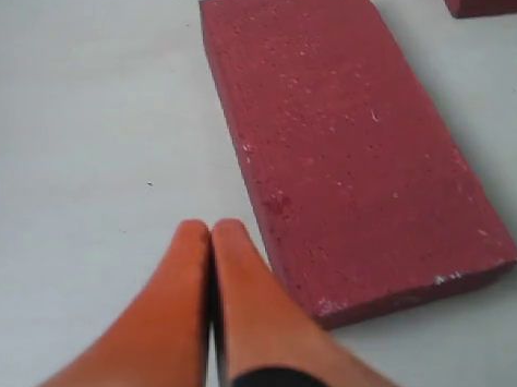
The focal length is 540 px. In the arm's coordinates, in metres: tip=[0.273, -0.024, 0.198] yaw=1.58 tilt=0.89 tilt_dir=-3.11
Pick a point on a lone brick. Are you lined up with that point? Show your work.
Lone brick: at (347, 133)
Going straight down, the gripper lands at: (219, 370)
Gap right in the picture ≈ 0.080 m
Gap up in the picture ≈ 0.125 m
Picture right, in the arm's axes = (cos(yaw), sin(yaw)) = (cos(1.58), sin(1.58)) = (-0.009, 1.000)
Picture up, in the arm's axes = (-sin(yaw), cos(yaw)) = (-1.000, -0.009)
Move = gap right * picture right + gap up * picture up = 0.080 * (-0.009, 1.000) + 0.125 * (-1.000, -0.009) = (-0.126, 0.079) m
Goal = tip + move = (0.273, -0.024) + (-0.126, 0.079) = (0.147, 0.055) m
Length of the move = sqrt((-0.126)^2 + 0.079^2) = 0.149 m
Lined up (within 0.02 m)? 0.149 >= 0.02, so no
